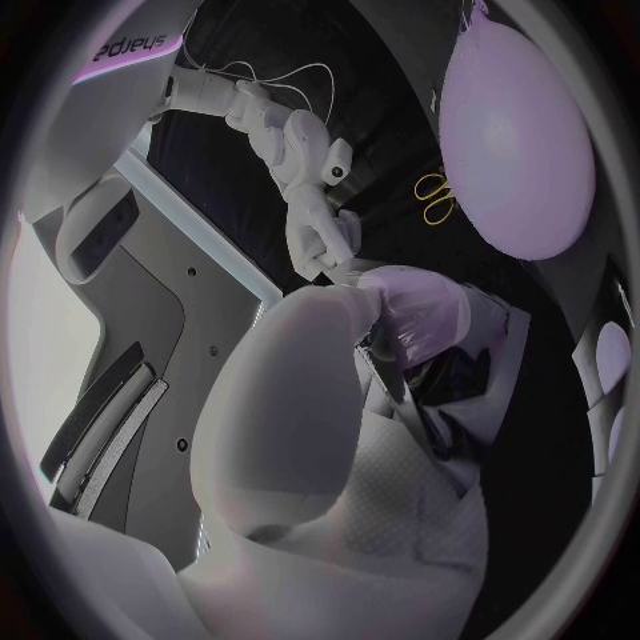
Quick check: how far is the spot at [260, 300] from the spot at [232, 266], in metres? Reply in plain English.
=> distance from the spot at [260, 300] to the spot at [232, 266] is roughly 0.381 m
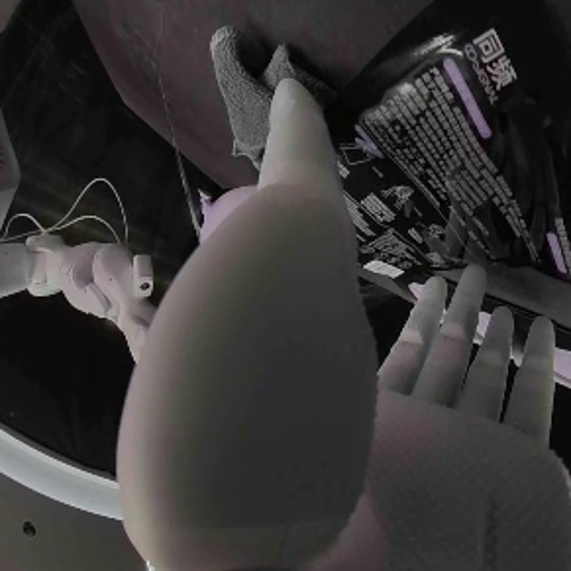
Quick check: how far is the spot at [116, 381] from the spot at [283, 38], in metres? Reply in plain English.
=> distance from the spot at [116, 381] to the spot at [283, 38] is roughly 1.664 m
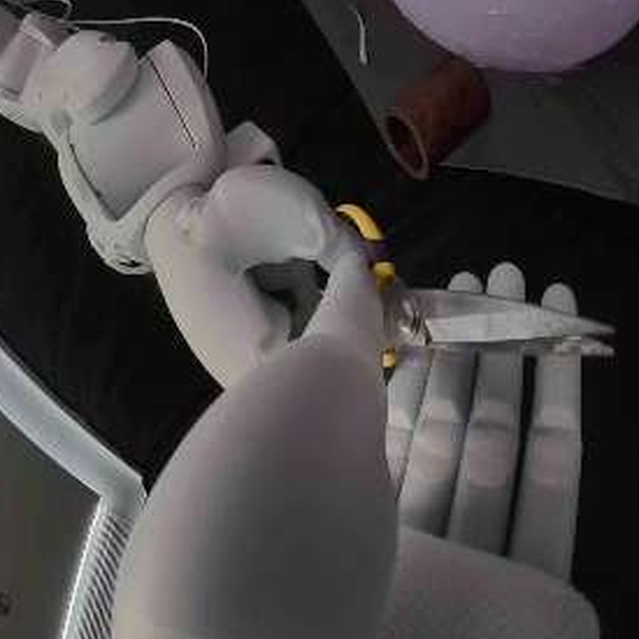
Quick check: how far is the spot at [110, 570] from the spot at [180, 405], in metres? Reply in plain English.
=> distance from the spot at [110, 570] to the spot at [180, 405] is roughly 0.720 m
